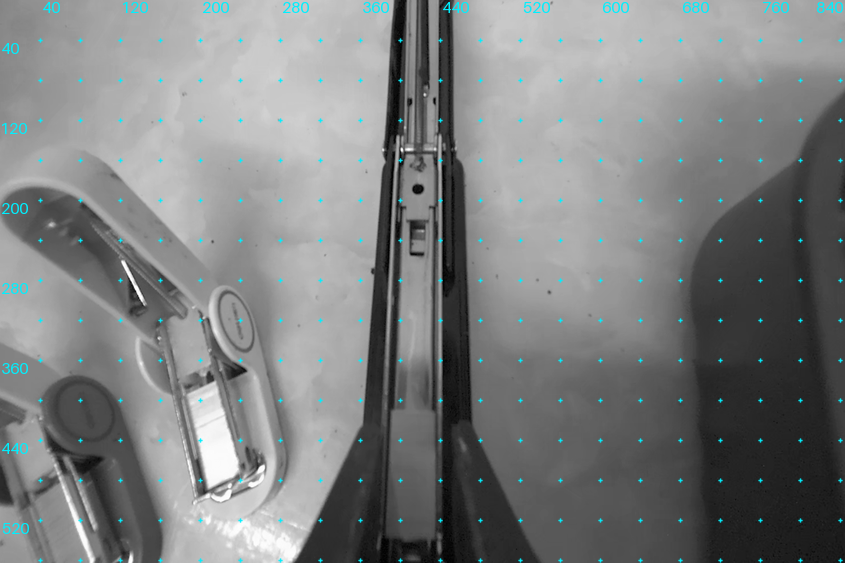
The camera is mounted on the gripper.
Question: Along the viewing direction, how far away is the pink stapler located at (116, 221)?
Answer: ~9.6 centimeters.

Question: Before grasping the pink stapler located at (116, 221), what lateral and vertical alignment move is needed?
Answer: 7.3 centimeters left, 4.5 centimeters up.

